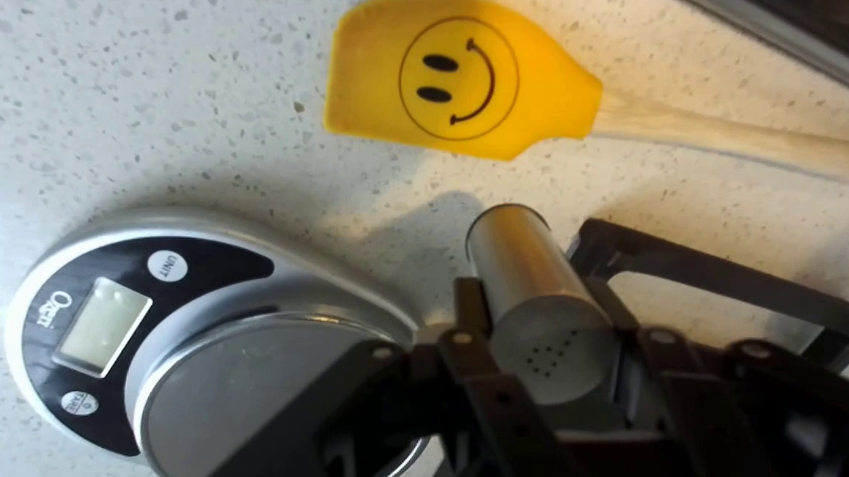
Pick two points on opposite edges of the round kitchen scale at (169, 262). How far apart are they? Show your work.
Real size: about 12.9 cm
Edges: (142, 462), (260, 225)
Size in the image = sqrt((260 - 142)^2 + (462 - 225)^2) = 265 px
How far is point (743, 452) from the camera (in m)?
0.082
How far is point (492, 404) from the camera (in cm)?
9.5
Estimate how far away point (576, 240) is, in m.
0.286
